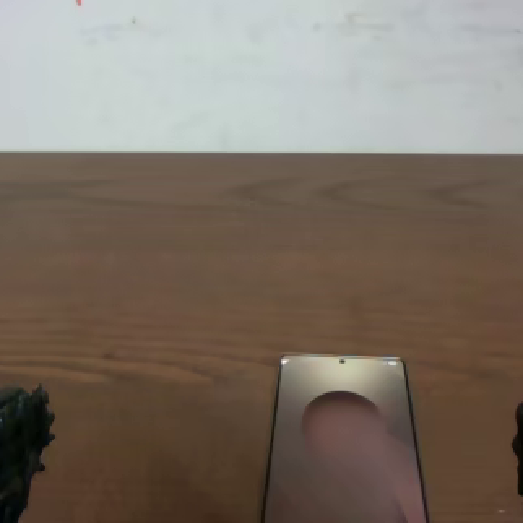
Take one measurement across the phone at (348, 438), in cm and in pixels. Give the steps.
True size ≈ 7.5 cm
Endpoints: (272, 438), (416, 438)
Size in pixels = 416 - 272 = 144 px
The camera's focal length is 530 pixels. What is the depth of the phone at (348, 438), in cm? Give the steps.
Distance from the camera = focal length * true size / size in pixels = 530 * 7.5 / 144 = 27.6 cm
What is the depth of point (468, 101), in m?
0.588
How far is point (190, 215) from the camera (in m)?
0.487
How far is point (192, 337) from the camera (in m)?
0.350
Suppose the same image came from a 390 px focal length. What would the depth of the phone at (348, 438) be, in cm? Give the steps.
Distance from the camera = focal length * true size / size in pixels = 390 * 7.5 / 144 = 20.3 cm
